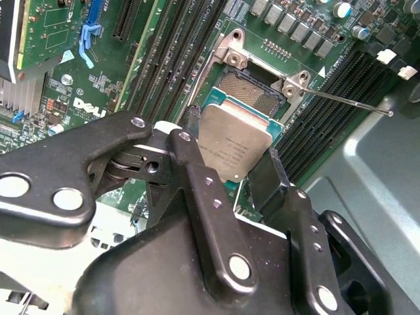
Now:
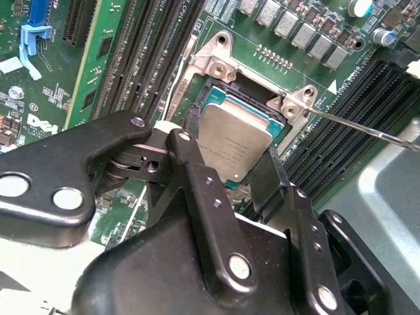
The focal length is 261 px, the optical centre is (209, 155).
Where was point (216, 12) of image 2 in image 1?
[233, 14]
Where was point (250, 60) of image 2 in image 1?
[258, 51]
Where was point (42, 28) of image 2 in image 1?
[95, 27]
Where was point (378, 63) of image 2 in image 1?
[356, 52]
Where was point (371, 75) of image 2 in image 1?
[351, 62]
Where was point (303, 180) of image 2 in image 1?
[299, 149]
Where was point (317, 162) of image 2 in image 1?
[311, 133]
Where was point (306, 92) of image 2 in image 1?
[301, 76]
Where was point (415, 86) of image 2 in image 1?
[384, 70]
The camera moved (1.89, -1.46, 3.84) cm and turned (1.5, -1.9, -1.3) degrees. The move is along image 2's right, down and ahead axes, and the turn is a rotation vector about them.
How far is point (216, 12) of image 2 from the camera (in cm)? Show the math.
In image 1: (233, 14)
Lens distortion: small
With the camera's turn undone = (233, 14) rotated by (-1.5, 1.9, 1.3) degrees = (244, 23)
Parallax in x = 244 - 216 = 28 px
Pixels from centre = 244 - 209 = 35 px
Depth = (focal length * move right - pixels from centre * move ahead) / parallax = (261 * 1.89 - 35 * 3.84) / 28 = (493.29 - 134.4) / 28 = 358.89 / 28 = 12.8 cm
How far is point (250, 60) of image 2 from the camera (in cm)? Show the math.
In image 1: (258, 51)
Lens distortion: small
With the camera's turn undone = (258, 51) rotated by (-1.5, 1.9, 1.3) degrees = (269, 59)
Parallax in x = 269 - 250 = 19 px
Pixels from centre = 269 - 209 = 60 px
Depth = (focal length * move right - pixels from centre * move ahead) / parallax = (261 * 1.89 - 60 * 3.84) / 19 = (493.29 - 230.4) / 19 = 262.89 / 19 = 13.8 cm
